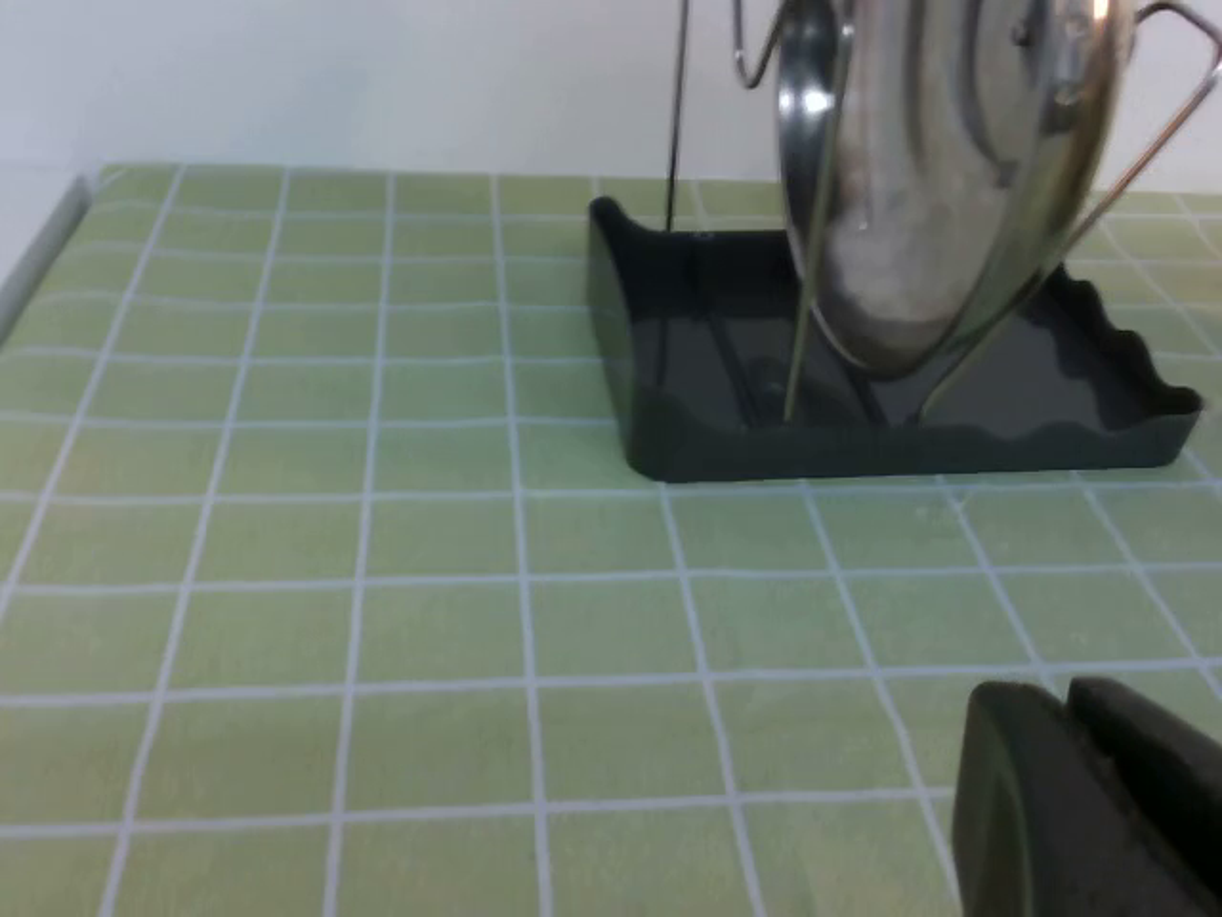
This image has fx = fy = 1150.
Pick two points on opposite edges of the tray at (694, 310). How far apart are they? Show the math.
Actual span ~ 21.8 cm
Edges: (597, 334), (1194, 425)
Span in pixels = sqrt((1194 - 597)**2 + (425 - 334)**2) = 604 px
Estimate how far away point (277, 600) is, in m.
0.342
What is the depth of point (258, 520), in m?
0.370
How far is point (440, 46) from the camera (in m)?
0.549
